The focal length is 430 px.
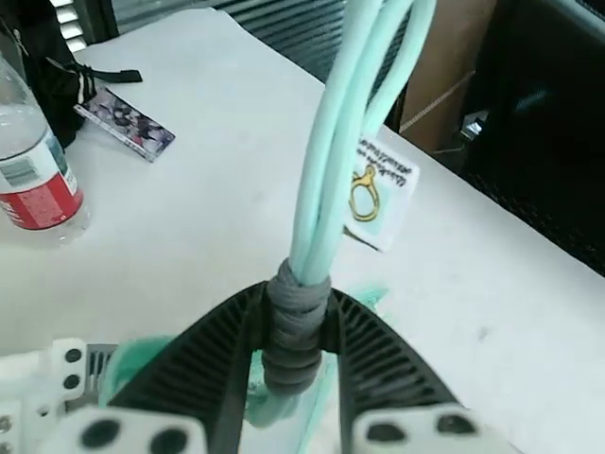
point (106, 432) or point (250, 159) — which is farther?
point (250, 159)

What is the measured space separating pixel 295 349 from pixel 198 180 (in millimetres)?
386

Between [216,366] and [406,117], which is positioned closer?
[216,366]

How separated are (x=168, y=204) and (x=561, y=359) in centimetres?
41.6

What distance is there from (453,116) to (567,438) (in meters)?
1.276

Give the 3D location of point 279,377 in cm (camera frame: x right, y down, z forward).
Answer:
(-1.0, 4.7, 13.3)

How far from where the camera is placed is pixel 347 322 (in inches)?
4.60

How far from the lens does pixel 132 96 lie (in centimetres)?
55.6

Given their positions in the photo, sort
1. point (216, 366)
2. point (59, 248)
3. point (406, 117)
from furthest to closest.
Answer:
point (406, 117), point (59, 248), point (216, 366)

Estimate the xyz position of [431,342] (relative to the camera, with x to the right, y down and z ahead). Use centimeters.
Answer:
(11.0, 10.7, 39.4)

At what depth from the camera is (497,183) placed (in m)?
0.685

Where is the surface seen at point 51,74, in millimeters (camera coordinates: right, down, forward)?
(-259, -152, 423)

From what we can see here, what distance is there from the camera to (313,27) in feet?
3.087

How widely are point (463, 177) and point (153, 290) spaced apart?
1.834 ft

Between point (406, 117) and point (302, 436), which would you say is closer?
point (302, 436)

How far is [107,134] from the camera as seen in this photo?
510 millimetres

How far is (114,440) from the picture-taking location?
0.072 m

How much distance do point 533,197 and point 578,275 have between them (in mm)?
214

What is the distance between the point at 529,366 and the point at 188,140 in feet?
1.437

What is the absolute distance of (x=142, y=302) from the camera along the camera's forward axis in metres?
0.390

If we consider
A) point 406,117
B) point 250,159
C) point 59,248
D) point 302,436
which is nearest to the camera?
point 302,436

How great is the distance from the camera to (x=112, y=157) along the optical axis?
0.490 metres

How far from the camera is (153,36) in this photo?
0.642 metres
